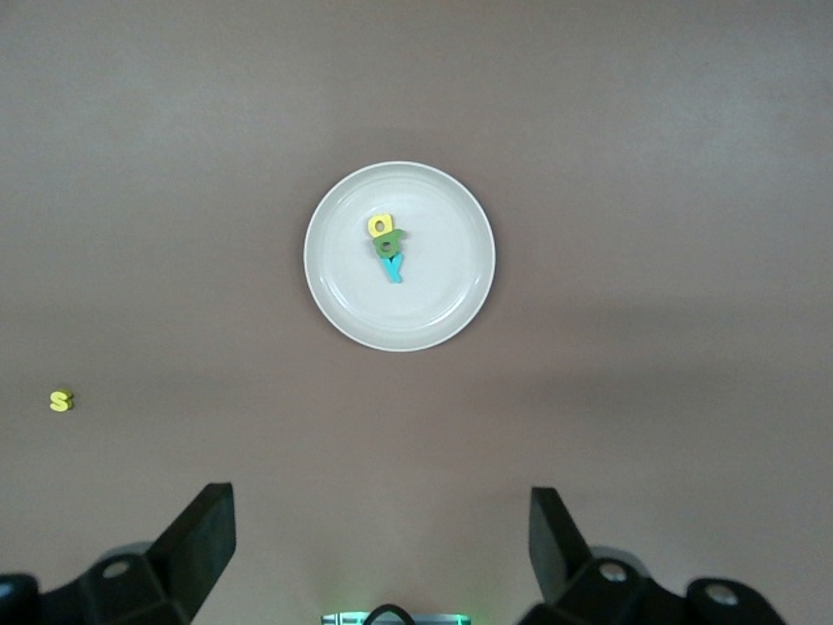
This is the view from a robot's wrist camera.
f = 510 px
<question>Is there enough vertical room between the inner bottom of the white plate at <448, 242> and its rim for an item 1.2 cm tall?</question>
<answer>Yes</answer>
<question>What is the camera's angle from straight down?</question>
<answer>13°</answer>
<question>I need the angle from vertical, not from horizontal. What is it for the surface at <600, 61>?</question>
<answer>90°</answer>
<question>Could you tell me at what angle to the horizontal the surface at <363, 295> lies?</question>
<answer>3°</answer>
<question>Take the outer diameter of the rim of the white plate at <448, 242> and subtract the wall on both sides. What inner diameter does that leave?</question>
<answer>18.0 cm</answer>
